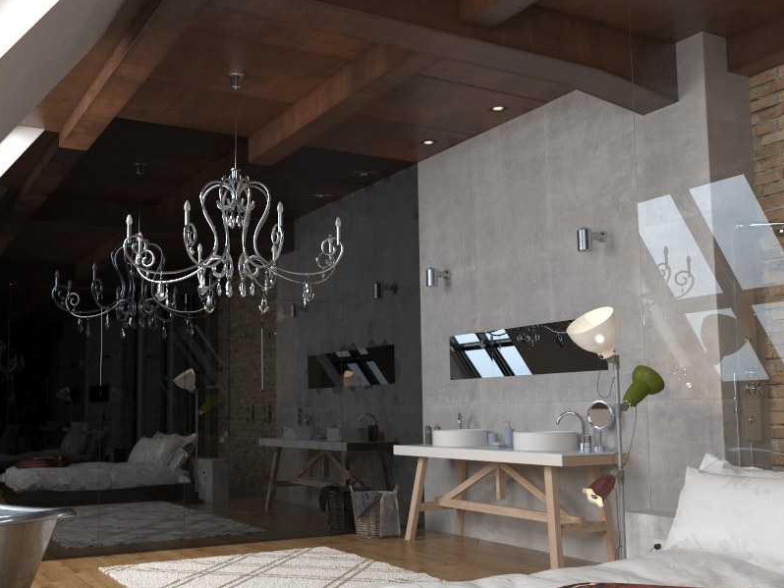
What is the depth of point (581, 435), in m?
5.96
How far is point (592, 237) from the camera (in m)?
5.94
